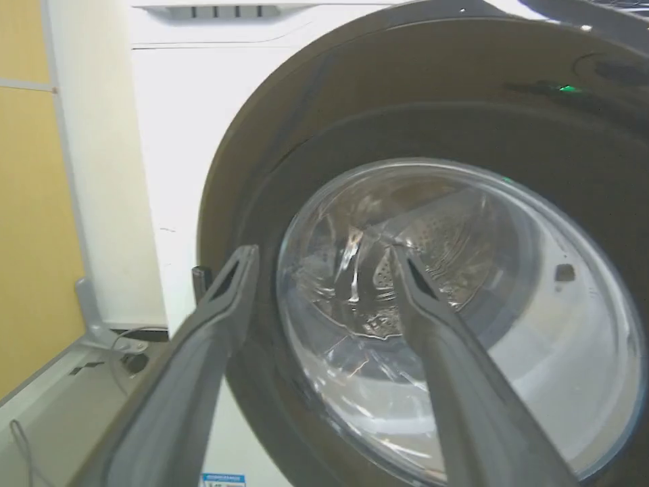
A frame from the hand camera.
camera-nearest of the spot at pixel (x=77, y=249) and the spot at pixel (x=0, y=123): The spot at pixel (x=0, y=123).
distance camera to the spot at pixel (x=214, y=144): 35 centimeters.
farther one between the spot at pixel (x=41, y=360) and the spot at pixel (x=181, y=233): The spot at pixel (x=41, y=360).
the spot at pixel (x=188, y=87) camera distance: 33 centimeters.
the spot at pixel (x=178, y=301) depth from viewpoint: 41 centimeters.
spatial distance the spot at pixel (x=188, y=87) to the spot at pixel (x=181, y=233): 16 centimeters.
